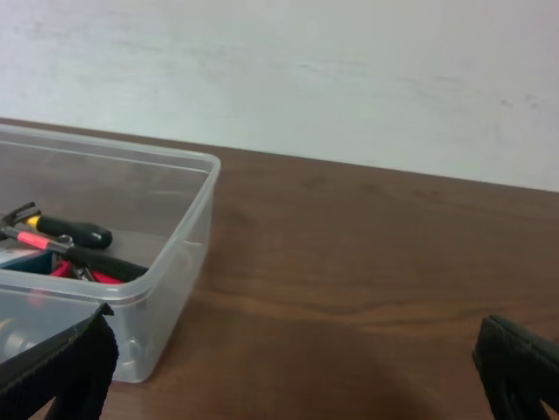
Query: Can you measure the point at (363, 326) to the point at (256, 117)?
A: 26 inches B: 44 inches C: 15 inches D: 75 inches
Result: C
Query: Can you measure the point at (372, 124) to the point at (13, 93)?
A: 12 inches B: 41 inches C: 22 inches
Result: C
Query: Can you measure the point at (169, 308) to the point at (557, 83)?
A: 47 inches B: 6 inches C: 12 inches D: 23 inches
Result: D
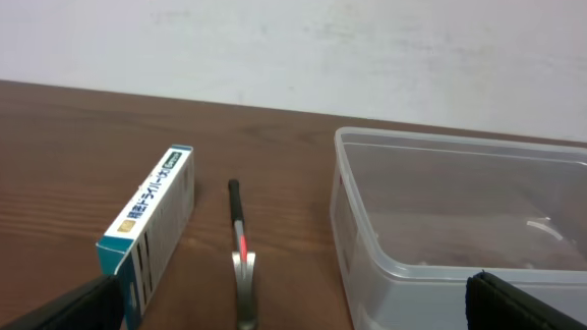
Query: Can you measure the point at (348, 249) to the point at (159, 24)?
A: 12 inches B: 8 inches C: 18 inches D: 28 inches
Result: C
Query: Can you measure the point at (551, 85) to the point at (509, 117)?
A: 2 inches B: 3 inches
Result: B
Query: Can you measure the point at (571, 87) to the point at (137, 295)?
A: 63 inches B: 29 inches C: 43 inches D: 20 inches
Result: B
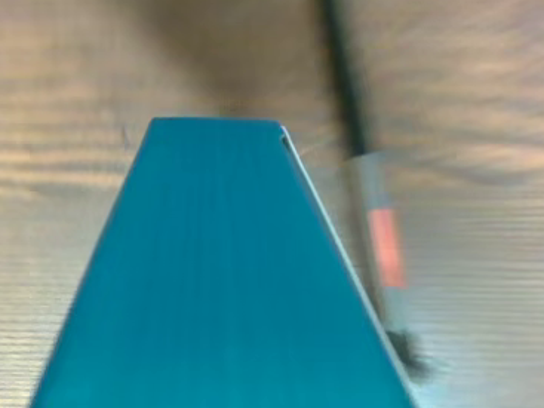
Query: Can you measure the point at (21, 123) to the point at (421, 175)?
A: 13 inches B: 23 inches C: 39 inches D: 8 inches
Result: D
Query: Can you measure the point at (258, 12) to the point at (469, 251)?
A: 6 inches B: 13 inches
Result: A
Query: Can you measure the point at (37, 85) to the point at (310, 5)?
A: 12 inches B: 5 inches
Result: B
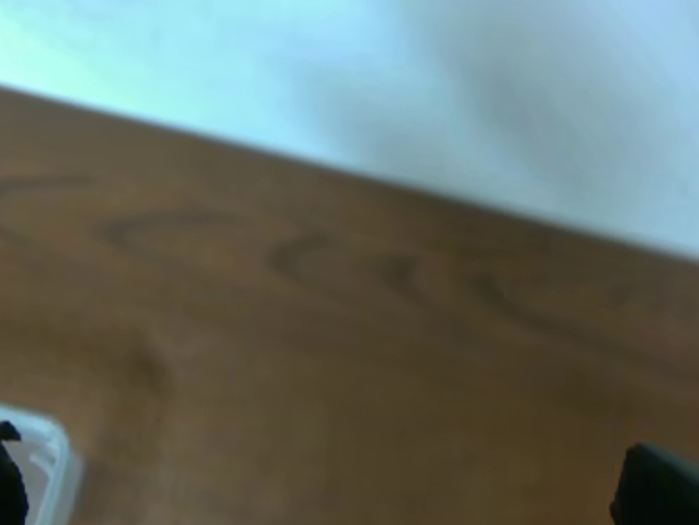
Query: Can you measure the point at (644, 64) to the point at (581, 370)?
A: 19 inches B: 10 inches
Result: B
Query: Can you measure the point at (690, 479) to the point at (383, 468)?
A: 29 inches B: 8 inches C: 15 inches
Result: C
Query: Can you measure the point at (104, 71) to the point at (357, 520)?
A: 24 inches B: 15 inches
Result: B
